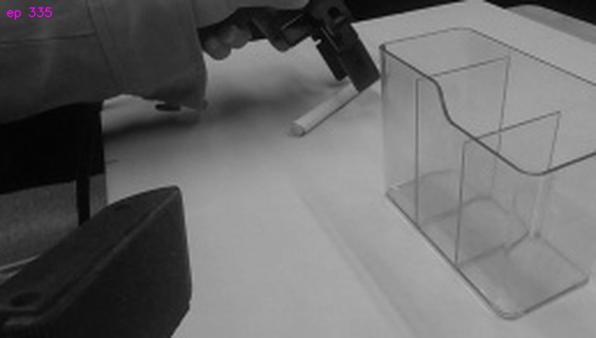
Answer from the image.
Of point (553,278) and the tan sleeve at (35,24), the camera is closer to point (553,278).
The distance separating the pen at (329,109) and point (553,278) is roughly 25cm.
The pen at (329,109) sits 43cm from the camera.
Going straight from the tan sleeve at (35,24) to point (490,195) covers 31cm.
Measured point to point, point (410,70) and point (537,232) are 10cm apart.
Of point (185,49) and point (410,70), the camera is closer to point (410,70).
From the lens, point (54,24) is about 35cm away.
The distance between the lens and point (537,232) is 20cm.
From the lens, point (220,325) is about 25cm away.
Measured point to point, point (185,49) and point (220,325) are 21cm apart.
